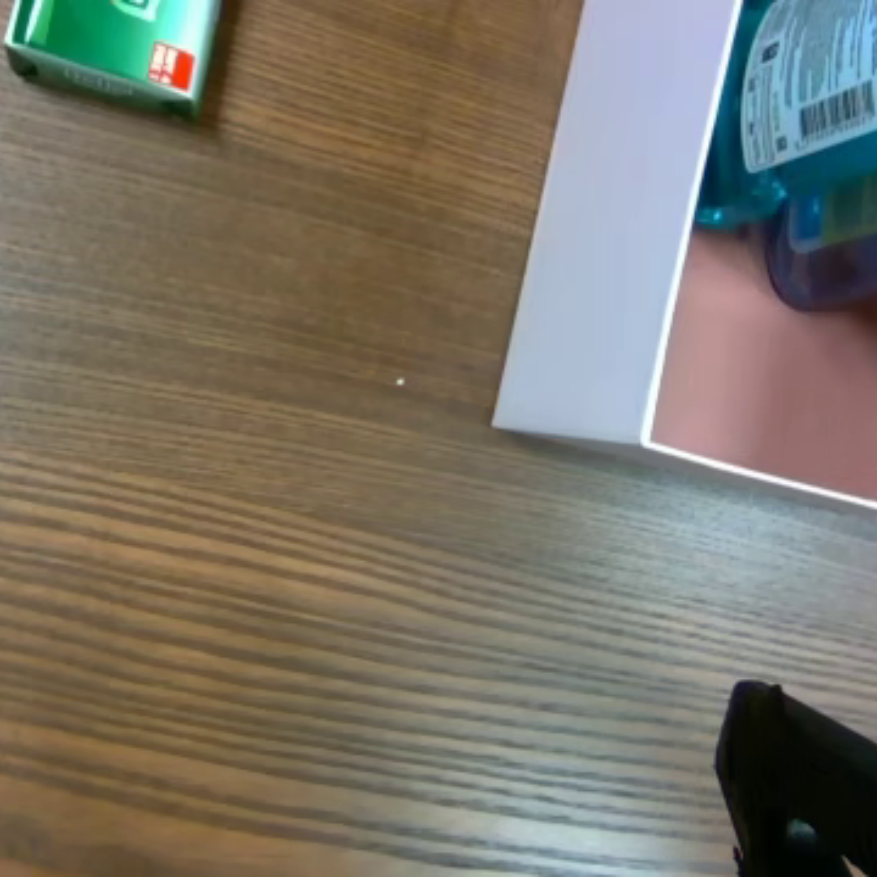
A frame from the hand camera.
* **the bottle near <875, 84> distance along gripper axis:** 17 centimeters.
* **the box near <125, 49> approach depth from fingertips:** 19 centimeters.
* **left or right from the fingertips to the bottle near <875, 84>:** Right.
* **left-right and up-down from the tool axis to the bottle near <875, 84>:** 15 centimeters right / 7 centimeters up.
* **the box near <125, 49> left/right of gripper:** Left.
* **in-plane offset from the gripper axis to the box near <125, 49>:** 6 centimeters left / 7 centimeters up.
